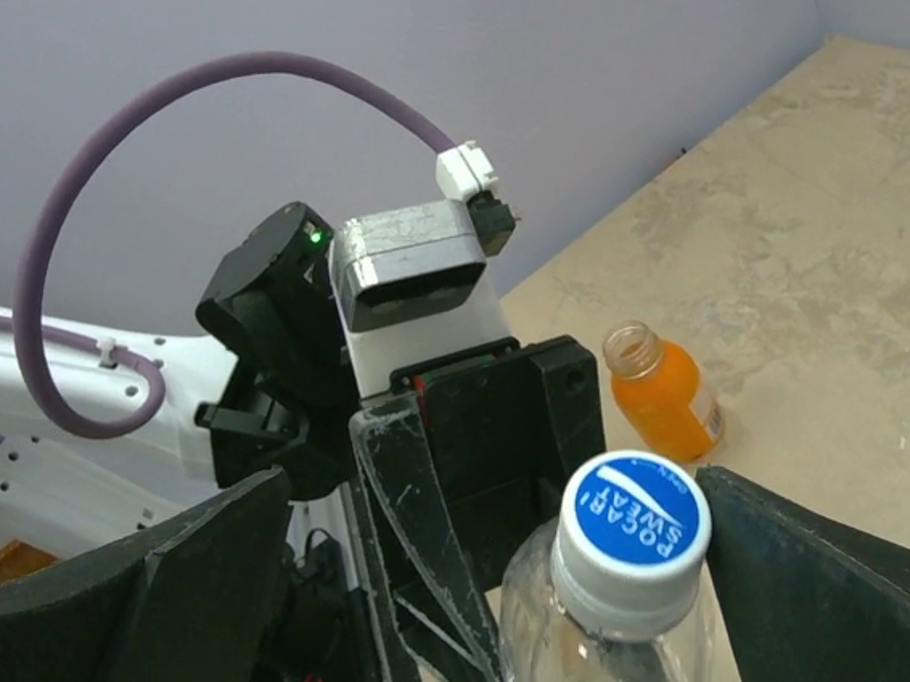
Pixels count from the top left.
Suppose a sound pulse were emitted from the camera. Which would it hit later, the bottle at column 666, row 401 or the blue-white cap at column 632, row 531? the bottle
Is the blue-white cap at column 632, row 531 closer to the right or left edge of the photo? right
